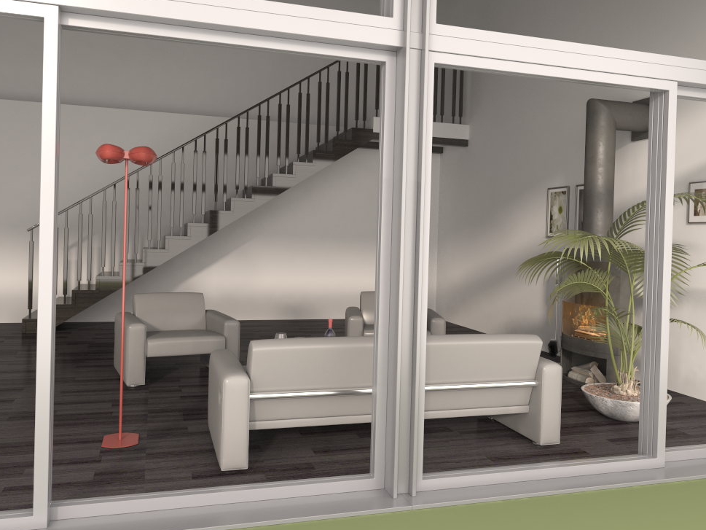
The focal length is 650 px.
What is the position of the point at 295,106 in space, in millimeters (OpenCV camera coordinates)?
(-967, -2659, 10783)

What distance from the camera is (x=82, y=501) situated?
2.92 metres

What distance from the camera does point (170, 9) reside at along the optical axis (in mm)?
2799

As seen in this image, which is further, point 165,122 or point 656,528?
point 165,122

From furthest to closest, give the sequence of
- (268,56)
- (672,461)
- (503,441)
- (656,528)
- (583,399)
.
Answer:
(268,56) > (583,399) > (503,441) > (672,461) > (656,528)

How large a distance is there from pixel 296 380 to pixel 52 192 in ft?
5.30

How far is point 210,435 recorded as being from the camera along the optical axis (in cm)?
400

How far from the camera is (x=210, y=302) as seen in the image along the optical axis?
956cm

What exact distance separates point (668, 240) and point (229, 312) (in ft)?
23.1

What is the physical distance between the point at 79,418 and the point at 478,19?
7637 mm

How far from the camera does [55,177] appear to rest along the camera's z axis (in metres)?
2.73

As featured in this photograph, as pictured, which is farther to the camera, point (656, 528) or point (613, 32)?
point (613, 32)

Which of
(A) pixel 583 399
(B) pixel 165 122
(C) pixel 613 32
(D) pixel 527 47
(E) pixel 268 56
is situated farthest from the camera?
(E) pixel 268 56

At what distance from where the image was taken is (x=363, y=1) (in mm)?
11037

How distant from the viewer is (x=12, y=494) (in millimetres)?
3161

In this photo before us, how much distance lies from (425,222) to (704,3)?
398 cm

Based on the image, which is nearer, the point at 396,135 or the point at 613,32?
the point at 396,135

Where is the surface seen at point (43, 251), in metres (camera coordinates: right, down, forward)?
(-1.30, -0.06, 2.71)

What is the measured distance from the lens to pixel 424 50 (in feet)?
10.2

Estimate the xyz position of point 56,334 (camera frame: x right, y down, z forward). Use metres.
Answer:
(-3.60, 0.85, 7.90)

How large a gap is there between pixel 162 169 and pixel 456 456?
22.4ft

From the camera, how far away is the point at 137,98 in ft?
33.0

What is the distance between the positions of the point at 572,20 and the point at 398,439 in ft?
19.0
